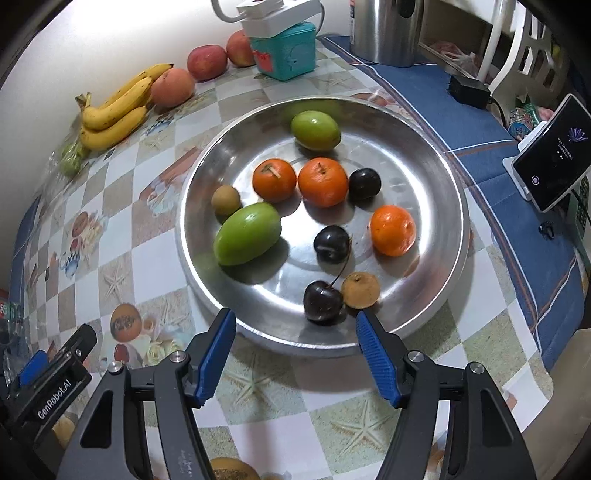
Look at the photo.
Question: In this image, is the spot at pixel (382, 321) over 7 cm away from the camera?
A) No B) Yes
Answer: B) Yes

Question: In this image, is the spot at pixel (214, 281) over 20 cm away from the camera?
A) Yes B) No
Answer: B) No

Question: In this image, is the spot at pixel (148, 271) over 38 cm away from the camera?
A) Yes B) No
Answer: B) No

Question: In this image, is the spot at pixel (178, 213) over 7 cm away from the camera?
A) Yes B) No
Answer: A) Yes

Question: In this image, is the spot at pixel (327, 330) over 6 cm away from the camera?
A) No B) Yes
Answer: B) Yes

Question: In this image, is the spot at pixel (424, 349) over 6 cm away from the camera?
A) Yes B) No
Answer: A) Yes

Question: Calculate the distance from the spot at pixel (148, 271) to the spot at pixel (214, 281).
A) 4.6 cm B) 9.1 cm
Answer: B) 9.1 cm

